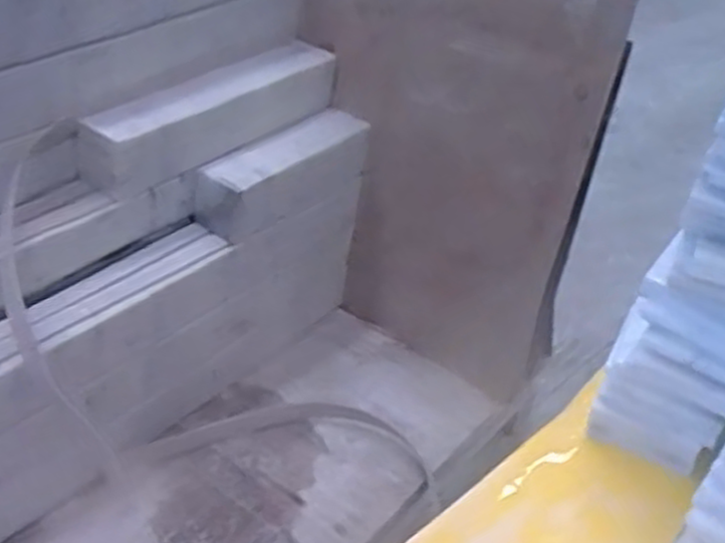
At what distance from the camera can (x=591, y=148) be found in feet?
4.195

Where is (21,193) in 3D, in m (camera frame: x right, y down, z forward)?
(-0.520, -0.119, 1.223)

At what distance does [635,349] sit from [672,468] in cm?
12.7

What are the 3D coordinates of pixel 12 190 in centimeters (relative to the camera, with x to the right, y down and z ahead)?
(-52.8, -12.2, 120.9)

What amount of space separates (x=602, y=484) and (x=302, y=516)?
0.713m

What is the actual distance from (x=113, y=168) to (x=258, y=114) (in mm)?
280

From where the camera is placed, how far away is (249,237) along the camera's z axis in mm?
1380

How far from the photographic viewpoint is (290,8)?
1.506m

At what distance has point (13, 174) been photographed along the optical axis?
119.9 centimetres

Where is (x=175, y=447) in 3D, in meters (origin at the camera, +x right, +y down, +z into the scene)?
(-0.329, 0.309, 1.391)

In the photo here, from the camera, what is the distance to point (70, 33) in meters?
1.206

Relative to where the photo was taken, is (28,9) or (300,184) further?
(300,184)

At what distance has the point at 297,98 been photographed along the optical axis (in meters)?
1.469

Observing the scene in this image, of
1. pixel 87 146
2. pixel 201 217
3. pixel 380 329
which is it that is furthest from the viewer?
pixel 380 329

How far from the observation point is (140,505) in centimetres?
130.0

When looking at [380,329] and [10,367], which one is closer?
[10,367]

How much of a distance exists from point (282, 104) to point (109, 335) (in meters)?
0.523

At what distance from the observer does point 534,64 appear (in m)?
1.261

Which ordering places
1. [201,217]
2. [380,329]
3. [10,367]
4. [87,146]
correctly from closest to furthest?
[10,367], [87,146], [201,217], [380,329]

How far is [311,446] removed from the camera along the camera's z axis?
4.661ft

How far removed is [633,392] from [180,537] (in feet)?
2.740

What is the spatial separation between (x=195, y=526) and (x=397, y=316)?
22.86 inches
